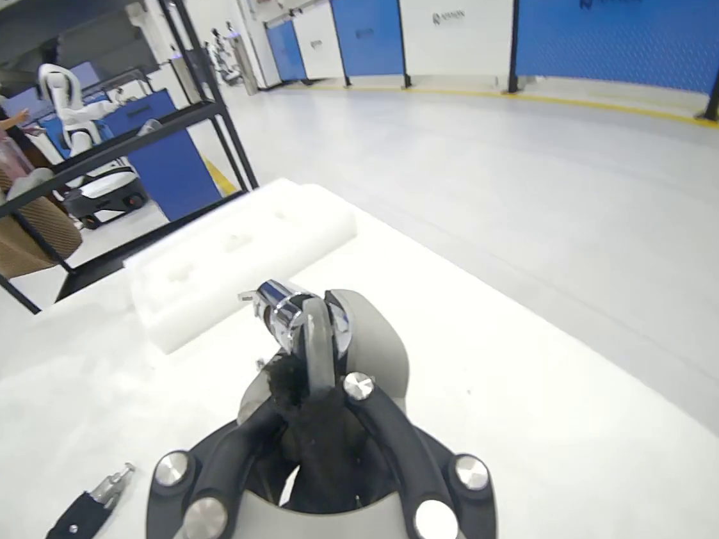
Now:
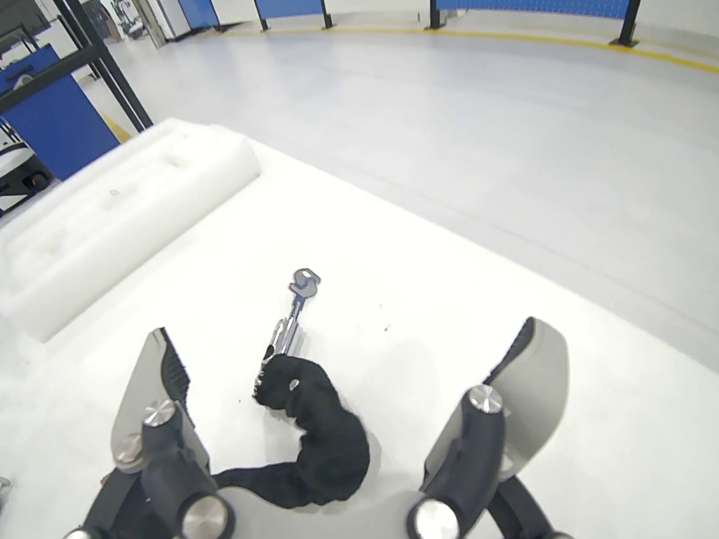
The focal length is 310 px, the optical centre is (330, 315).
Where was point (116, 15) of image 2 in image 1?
[216, 63]
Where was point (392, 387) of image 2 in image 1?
[467, 444]
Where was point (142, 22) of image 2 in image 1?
[239, 71]
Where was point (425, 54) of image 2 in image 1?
[502, 118]
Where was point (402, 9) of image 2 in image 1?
[480, 73]
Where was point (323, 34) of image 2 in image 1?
[402, 93]
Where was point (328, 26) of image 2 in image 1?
[407, 86]
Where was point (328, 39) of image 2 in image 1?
[407, 98]
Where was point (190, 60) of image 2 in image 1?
[279, 109]
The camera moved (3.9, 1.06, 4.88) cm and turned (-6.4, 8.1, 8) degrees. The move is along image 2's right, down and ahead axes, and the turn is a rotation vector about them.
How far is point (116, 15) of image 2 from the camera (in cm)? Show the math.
Same point in image 1: (216, 63)
Lens distortion: too large to triangulate
Depth by eye ≈ 394.7 cm
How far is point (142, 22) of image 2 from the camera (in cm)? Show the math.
Same point in image 1: (239, 71)
Lens distortion: too large to triangulate
Depth by eye ≈ 414.7 cm
